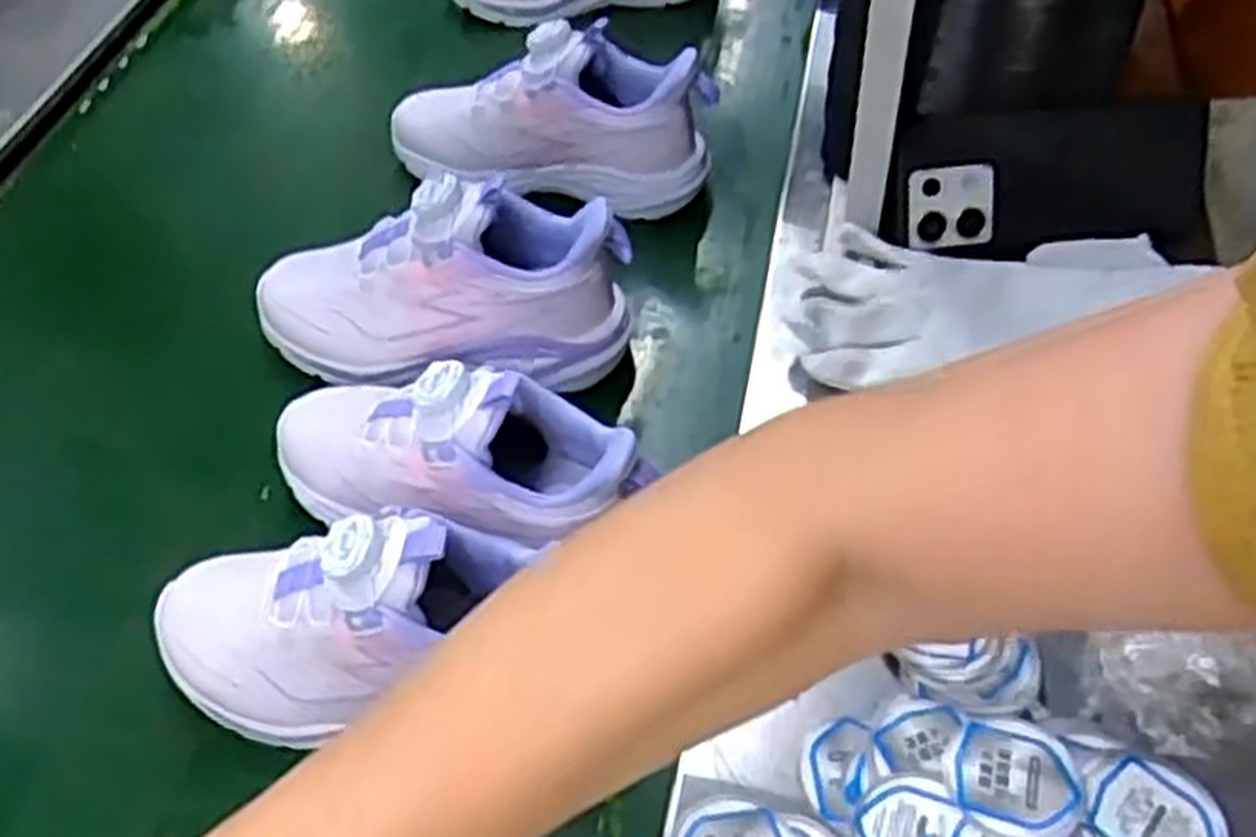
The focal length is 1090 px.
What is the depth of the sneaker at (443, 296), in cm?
61.3
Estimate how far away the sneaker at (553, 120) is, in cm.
72.7
